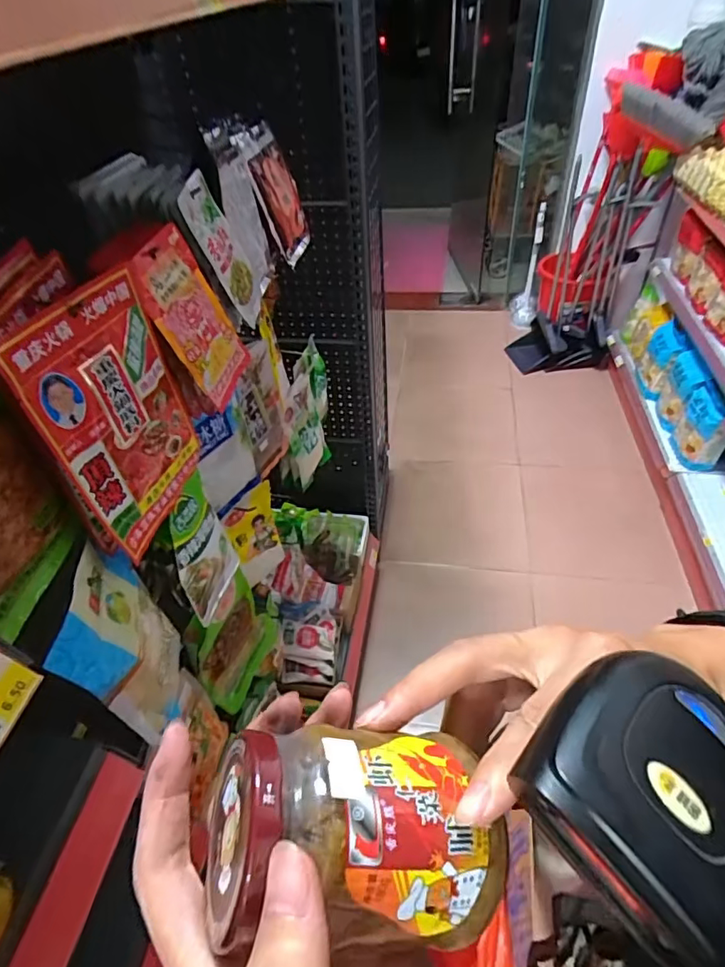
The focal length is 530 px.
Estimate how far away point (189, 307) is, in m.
0.53
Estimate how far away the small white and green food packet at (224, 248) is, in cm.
59.5
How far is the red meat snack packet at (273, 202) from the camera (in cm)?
75.4
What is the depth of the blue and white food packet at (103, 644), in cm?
49.0
